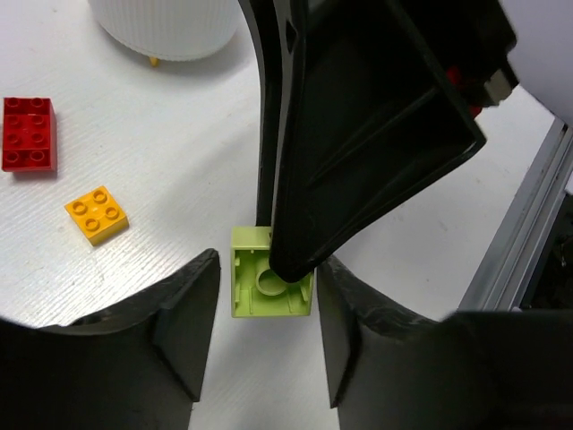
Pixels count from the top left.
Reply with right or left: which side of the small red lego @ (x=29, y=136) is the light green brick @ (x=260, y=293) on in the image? right
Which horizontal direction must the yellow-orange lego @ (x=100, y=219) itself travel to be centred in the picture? right
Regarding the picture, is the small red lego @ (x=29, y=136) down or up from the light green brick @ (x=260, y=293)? up
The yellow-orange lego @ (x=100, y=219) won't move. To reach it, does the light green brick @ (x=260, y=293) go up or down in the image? up
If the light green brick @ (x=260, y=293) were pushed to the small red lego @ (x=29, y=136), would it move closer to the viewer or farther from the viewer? farther
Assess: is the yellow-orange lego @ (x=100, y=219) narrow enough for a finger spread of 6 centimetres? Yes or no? Yes
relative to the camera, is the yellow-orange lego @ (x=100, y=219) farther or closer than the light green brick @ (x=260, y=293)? farther
